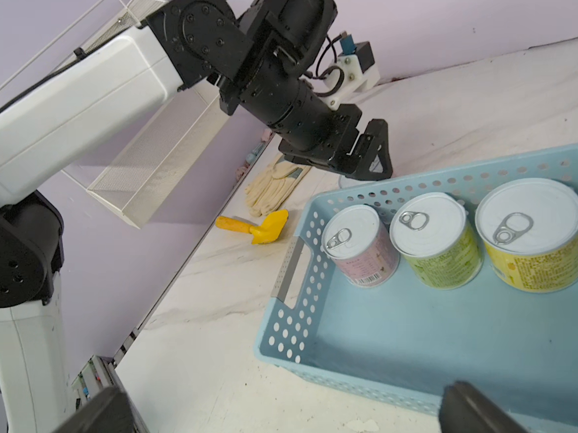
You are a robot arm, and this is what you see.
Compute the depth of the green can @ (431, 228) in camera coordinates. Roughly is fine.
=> 13 in.
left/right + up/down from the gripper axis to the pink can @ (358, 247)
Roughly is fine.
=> Right by 3 in, down by 4 in.
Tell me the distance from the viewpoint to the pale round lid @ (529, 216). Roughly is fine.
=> 11 in.
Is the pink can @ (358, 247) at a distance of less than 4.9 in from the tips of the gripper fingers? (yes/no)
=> No.
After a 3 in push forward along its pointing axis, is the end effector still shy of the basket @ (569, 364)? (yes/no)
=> Yes.
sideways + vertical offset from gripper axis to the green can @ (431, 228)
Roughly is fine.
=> Right by 6 in, down by 3 in.
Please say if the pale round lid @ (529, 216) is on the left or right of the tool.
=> Right.
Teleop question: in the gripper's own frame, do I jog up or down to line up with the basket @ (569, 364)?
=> Down.
